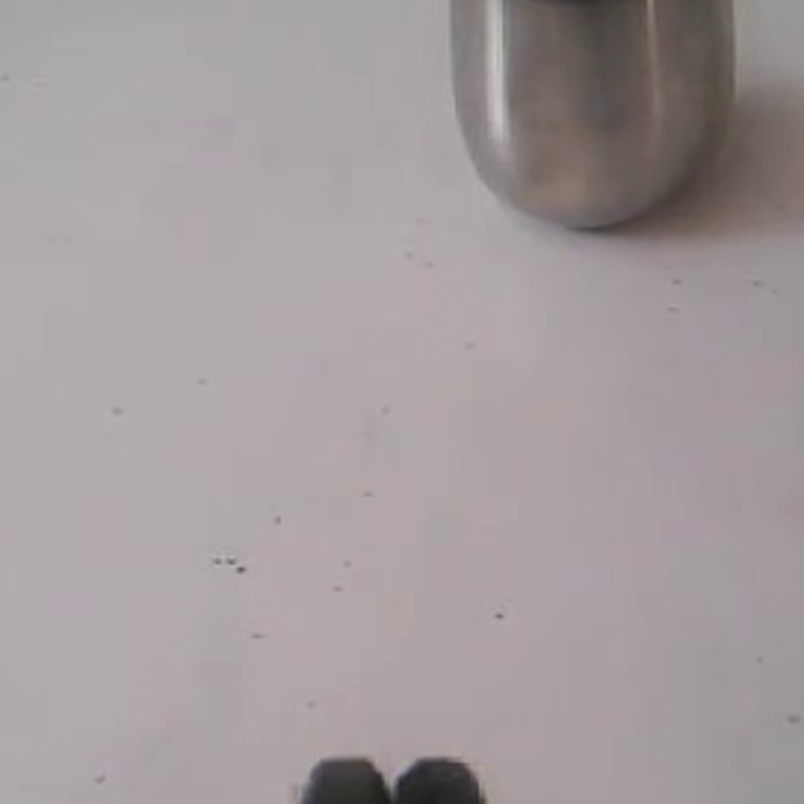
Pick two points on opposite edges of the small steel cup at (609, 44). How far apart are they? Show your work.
Physical size ~ 8.4 cm
Endpoints: (450, 44), (734, 44)
Size in the image = 734 - 450 = 284 px
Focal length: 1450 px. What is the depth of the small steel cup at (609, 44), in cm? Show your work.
Depth = focal length * physical size / size in the image = 1450 * 8.4 / 284 = 42.9 cm
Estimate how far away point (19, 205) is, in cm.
52.3
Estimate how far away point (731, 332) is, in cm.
41.1
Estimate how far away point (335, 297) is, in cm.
45.3
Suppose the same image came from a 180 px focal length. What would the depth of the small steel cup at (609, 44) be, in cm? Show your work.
Depth = focal length * physical size / size in the image = 180 * 8.4 / 284 = 5.3 cm
